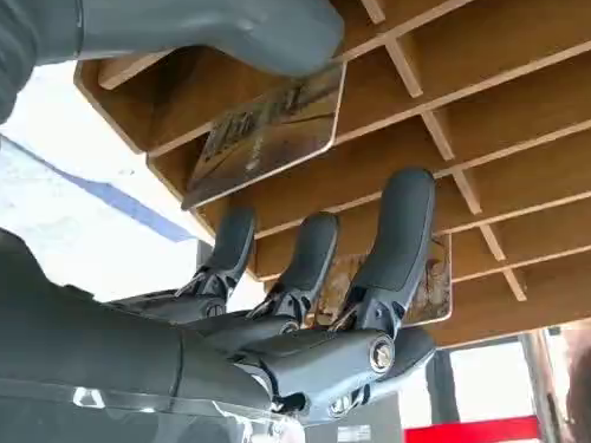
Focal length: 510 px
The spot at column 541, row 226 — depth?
19.3 cm

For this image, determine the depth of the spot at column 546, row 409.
97.7 cm

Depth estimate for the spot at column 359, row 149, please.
20.0 cm

